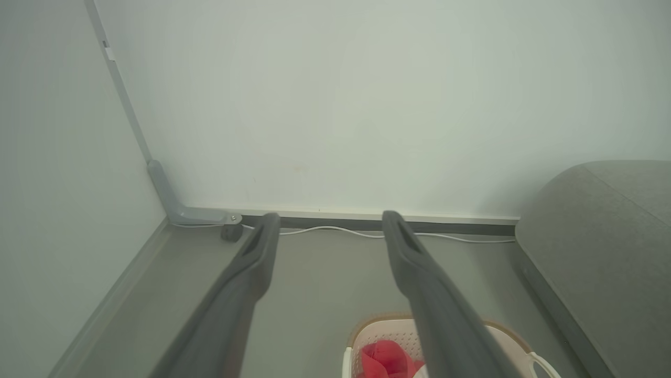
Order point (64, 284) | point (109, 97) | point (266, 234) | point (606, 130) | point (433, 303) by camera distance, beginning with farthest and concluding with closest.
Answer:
point (606, 130), point (109, 97), point (64, 284), point (266, 234), point (433, 303)

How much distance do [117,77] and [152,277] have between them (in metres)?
0.463

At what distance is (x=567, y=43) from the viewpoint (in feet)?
1.567

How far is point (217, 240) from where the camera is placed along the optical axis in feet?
2.377

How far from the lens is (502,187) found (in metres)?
0.692

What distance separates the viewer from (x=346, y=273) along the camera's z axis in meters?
0.649

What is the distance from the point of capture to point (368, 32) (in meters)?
0.485

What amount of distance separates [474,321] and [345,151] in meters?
0.592

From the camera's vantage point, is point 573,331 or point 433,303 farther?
point 573,331

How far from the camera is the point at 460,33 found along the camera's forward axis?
47.9 centimetres

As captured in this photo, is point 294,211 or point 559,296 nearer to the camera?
point 559,296

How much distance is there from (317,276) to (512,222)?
0.593 meters

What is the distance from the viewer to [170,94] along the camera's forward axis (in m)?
0.561

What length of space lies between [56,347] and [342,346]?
0.503m

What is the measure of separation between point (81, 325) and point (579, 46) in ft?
3.620

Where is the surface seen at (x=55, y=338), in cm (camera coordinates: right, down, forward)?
(-46.8, 26.4, 40.5)

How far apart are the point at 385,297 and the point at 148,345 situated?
504mm

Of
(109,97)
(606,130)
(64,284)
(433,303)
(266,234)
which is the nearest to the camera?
(433,303)

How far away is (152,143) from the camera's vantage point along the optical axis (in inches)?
24.90

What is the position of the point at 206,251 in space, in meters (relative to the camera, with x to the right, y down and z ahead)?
(-0.340, 0.186, 0.693)

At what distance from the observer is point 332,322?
0.546 meters

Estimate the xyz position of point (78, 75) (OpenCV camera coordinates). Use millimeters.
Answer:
(-438, -187, 425)
